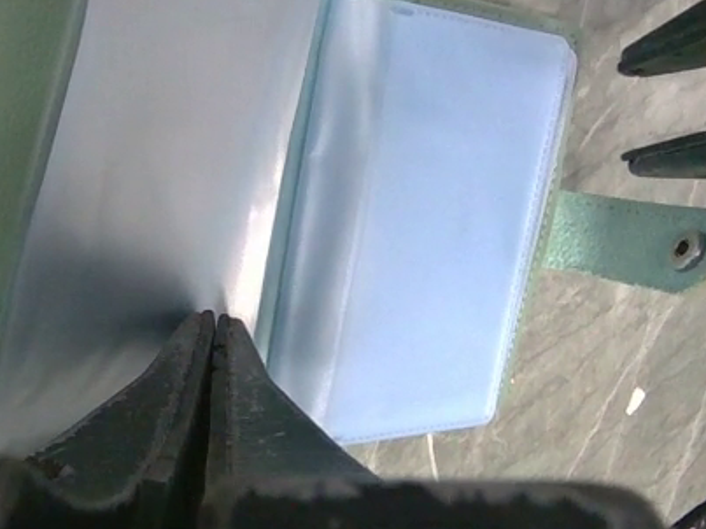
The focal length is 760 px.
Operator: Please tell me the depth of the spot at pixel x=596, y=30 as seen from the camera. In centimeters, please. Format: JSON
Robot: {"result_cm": 20.5}
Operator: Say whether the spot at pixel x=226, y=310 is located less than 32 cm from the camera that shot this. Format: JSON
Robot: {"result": true}
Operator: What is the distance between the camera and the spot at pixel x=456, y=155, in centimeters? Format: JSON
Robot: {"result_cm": 16.6}
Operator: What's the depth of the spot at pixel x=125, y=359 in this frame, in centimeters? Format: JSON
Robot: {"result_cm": 13.3}
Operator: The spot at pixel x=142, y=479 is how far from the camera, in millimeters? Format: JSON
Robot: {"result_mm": 71}
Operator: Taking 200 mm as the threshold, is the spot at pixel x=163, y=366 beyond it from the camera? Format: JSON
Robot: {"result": false}
